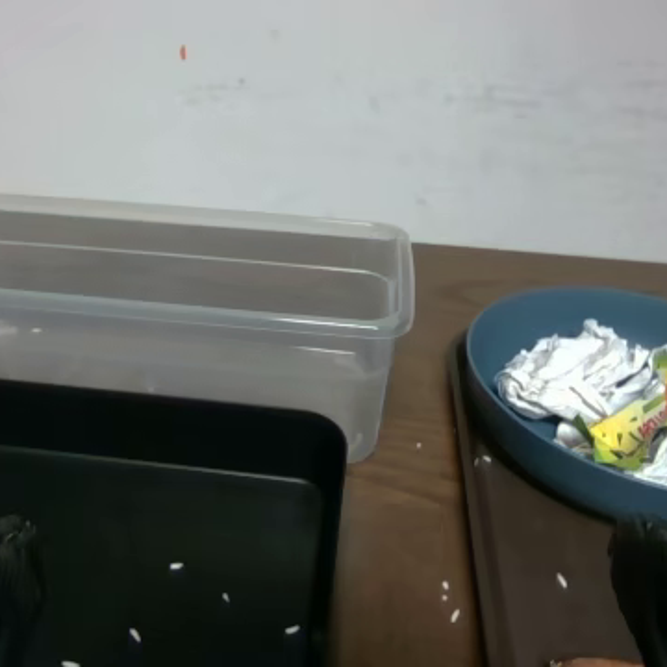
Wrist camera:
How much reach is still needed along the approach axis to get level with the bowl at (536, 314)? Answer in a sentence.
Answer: Looking down the gripper's axis, the fingertips are behind the bowl at (536, 314) by 0.309 m.
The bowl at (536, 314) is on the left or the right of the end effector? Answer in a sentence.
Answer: To bring the tool in line with the bowl at (536, 314), nudge it right.
